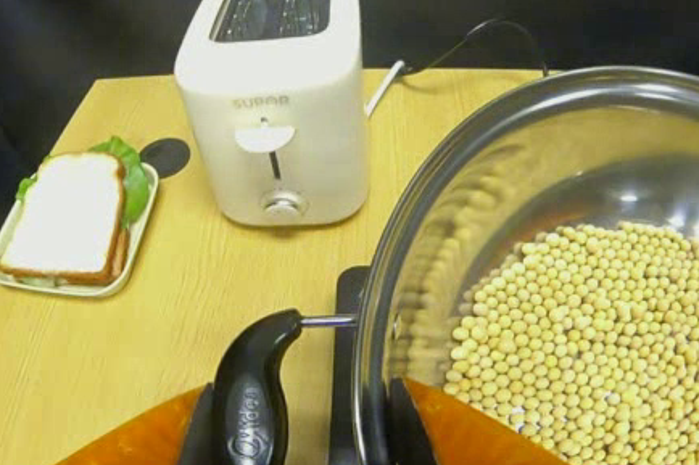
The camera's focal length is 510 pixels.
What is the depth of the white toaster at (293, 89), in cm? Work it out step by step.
True span ≈ 10.6 cm
Edges: (182, 97), (359, 85)
Span in pixels = sqrt((359 - 182)^2 + (97 - 85)^2) = 177 px
Distance from the camera = focal length * true span / span in pixels = 510 * 10.6 / 177 = 30.5 cm
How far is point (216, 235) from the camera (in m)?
0.386
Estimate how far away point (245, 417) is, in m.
0.122
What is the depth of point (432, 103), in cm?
49.8
